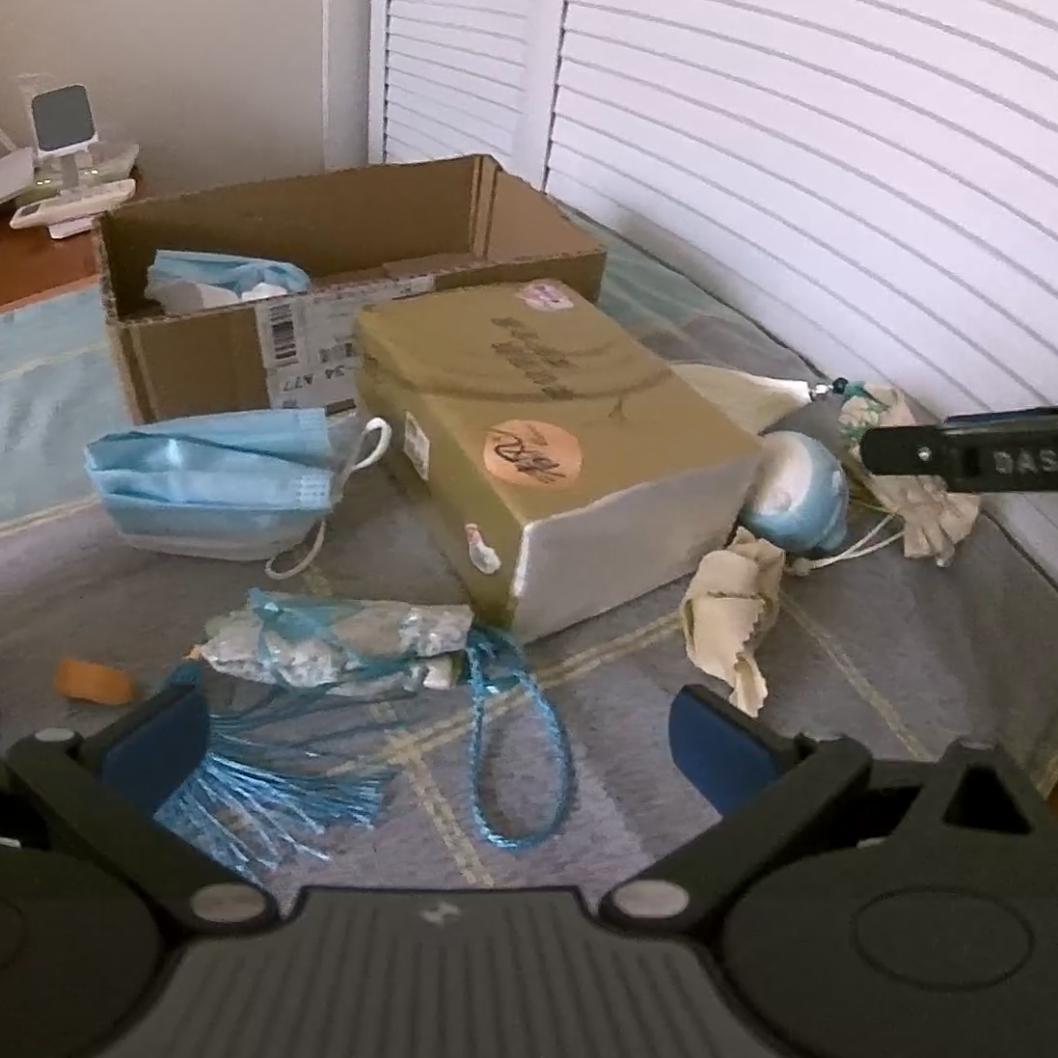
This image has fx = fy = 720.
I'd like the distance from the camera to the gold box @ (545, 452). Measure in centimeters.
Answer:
20.9 centimeters.
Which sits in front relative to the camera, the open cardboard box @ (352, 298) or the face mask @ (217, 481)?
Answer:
The face mask.
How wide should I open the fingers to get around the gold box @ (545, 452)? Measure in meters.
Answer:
0.101 meters.
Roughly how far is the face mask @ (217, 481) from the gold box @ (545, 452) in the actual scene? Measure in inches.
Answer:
4.0 inches.
